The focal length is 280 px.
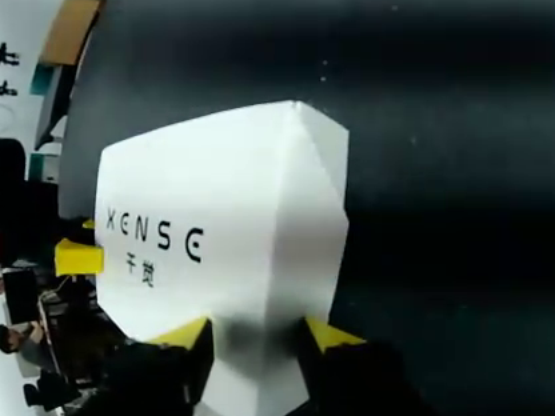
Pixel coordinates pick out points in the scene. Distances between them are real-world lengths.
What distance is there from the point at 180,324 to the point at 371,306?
0.295 ft

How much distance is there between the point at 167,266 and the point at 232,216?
0.168 ft

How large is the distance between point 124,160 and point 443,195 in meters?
0.185

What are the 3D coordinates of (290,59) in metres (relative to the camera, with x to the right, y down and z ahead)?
(0.009, -0.088, 0.149)

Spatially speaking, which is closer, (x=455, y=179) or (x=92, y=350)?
(x=455, y=179)

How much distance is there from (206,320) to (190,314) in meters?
0.020

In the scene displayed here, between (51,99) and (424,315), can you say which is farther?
(51,99)

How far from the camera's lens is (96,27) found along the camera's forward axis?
515 millimetres

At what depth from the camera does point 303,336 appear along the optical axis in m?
0.100

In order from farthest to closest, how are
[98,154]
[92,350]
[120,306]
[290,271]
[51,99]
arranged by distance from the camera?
[92,350] → [51,99] → [98,154] → [120,306] → [290,271]

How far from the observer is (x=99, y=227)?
19.9 cm

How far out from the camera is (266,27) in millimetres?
161

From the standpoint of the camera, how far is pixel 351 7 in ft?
0.409

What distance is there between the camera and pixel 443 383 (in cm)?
9.2

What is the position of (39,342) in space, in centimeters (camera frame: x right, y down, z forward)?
(-174.1, 100.8, 132.6)

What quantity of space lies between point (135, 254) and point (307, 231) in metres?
0.109

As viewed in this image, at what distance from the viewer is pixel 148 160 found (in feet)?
0.475

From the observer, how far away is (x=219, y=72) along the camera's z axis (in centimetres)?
18.6

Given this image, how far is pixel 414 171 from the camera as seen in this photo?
0.110 meters

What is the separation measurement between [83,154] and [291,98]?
43.3 centimetres

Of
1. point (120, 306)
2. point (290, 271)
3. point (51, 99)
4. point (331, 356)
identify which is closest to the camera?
point (331, 356)

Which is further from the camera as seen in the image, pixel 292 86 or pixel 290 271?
pixel 292 86

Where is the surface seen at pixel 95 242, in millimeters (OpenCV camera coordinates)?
(-160, 30, 208)
